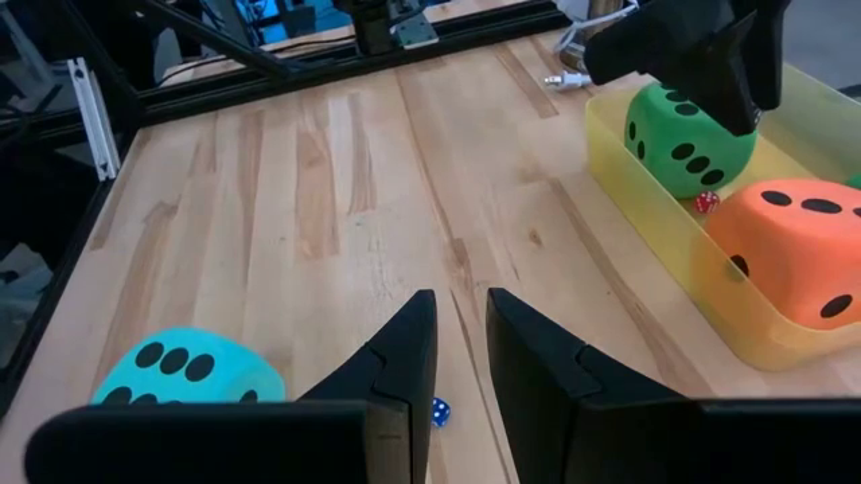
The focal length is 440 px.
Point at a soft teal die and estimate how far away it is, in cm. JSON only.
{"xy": [186, 367], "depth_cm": 25.1}
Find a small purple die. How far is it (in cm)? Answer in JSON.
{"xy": [444, 405], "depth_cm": 29.1}
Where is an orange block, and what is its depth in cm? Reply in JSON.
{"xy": [784, 227], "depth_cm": 24.2}
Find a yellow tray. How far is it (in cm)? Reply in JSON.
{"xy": [809, 143], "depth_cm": 39.0}
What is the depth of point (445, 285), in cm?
36.2
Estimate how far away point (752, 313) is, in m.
0.253
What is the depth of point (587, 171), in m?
0.428
